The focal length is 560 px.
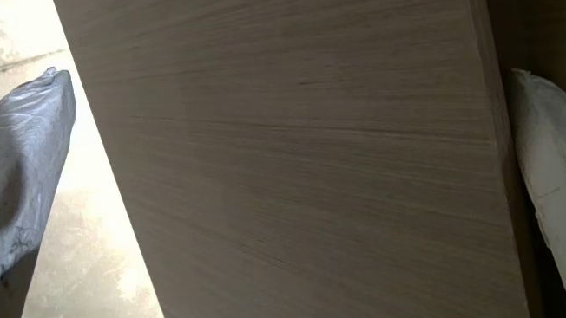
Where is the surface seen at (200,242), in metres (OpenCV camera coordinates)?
(-0.035, 0.035, 0.238)

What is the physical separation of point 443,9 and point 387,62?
1.9 cm

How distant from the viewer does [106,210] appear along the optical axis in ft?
1.737

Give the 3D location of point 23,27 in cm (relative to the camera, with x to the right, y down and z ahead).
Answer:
(-23.1, -11.7, 47.3)

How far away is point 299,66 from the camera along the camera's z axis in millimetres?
142

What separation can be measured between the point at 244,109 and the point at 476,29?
84 millimetres

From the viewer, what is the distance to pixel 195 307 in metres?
0.275

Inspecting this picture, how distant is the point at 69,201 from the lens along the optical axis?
20.07 inches

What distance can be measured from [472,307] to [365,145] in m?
0.043

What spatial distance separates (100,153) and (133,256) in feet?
0.357

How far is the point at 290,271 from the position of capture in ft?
0.613

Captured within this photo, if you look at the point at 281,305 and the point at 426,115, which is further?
the point at 281,305

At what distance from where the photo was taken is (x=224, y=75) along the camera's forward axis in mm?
173

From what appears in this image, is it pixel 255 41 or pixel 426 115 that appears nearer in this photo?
pixel 426 115

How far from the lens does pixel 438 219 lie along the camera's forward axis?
12.5cm

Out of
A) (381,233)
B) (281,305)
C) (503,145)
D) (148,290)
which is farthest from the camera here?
(148,290)

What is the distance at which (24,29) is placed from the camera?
47.4cm

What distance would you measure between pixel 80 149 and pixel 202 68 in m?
0.371

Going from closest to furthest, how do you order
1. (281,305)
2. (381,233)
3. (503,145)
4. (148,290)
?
(503,145) → (381,233) → (281,305) → (148,290)

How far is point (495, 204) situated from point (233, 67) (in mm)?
86

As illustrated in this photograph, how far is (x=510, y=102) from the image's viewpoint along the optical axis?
4.34 inches

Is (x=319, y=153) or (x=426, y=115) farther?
(x=319, y=153)

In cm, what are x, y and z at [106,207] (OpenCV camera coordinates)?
(-17.1, 4.7, 53.0)
